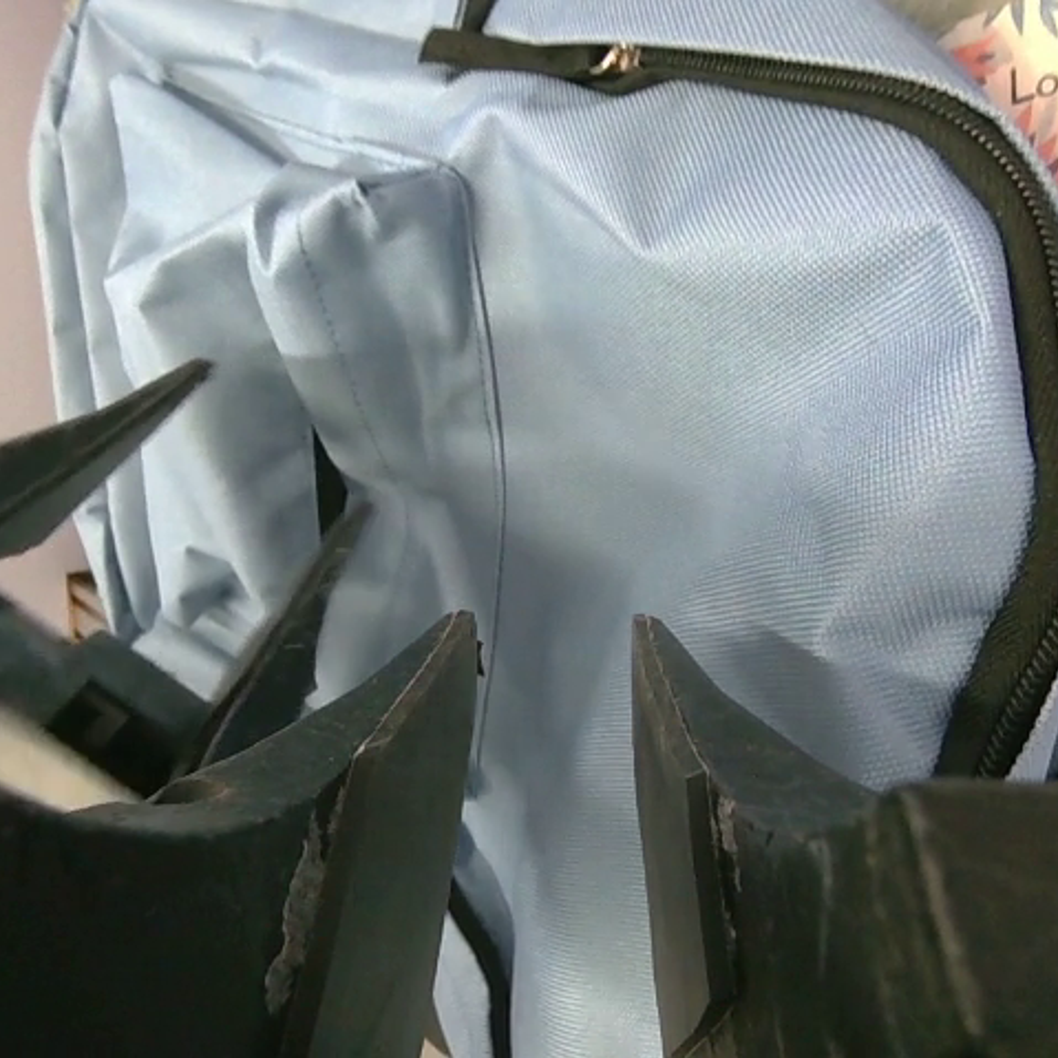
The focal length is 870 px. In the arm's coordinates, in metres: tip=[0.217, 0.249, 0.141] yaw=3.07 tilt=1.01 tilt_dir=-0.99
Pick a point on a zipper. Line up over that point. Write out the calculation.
Zipper: pixel (1023, 650)
Spot straight below the gripper: (728, 587)
Error right in the picture ≈ 0.067 m
Error up in the picture ≈ 0.004 m
Picture right, in the arm's axes = (cos(yaw), sin(yaw)) = (cos(3.07), sin(3.07)) = (-0.997, 0.072)
Picture up, in the arm's axes = (-sin(yaw), cos(yaw)) = (-0.072, -0.997)
Move = error right · picture right + error up · picture up = 0.067 · (-0.997, 0.072) + 0.004 · (-0.072, -0.997) = (-0.067, 0.001) m
Goal = tip + move = (0.217, 0.249) + (-0.067, 0.001) = (0.150, 0.250) m
Length of the move = √((-0.067)² + 0.001²) = 0.067 m
Lined up before the move (within 0.02 m)? 0.067 ≥ 0.02, so no
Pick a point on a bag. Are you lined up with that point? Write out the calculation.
Bag: pixel (524, 308)
Spot straight below the gripper: (728, 587)
Error right in the picture ≈ -0.066 m
Error up in the picture ≈ 0.063 m
Picture right, in the arm's axes = (cos(yaw), sin(yaw)) = (cos(3.07), sin(3.07)) = (-0.997, 0.072)
Picture up, in the arm's axes = (-sin(yaw), cos(yaw)) = (-0.072, -0.997)
Move = error right · picture right + error up · picture up = -0.066 · (-0.997, 0.072) + 0.063 · (-0.072, -0.997) = (0.061, -0.068) m
Goal = tip + move = (0.217, 0.249) + (0.061, -0.068) = (0.278, 0.181) m
Length of the move = √(0.061² + (-0.068)²) = 0.091 m
Lined up (within 0.02 m)? 0.091 ≥ 0.02, so no
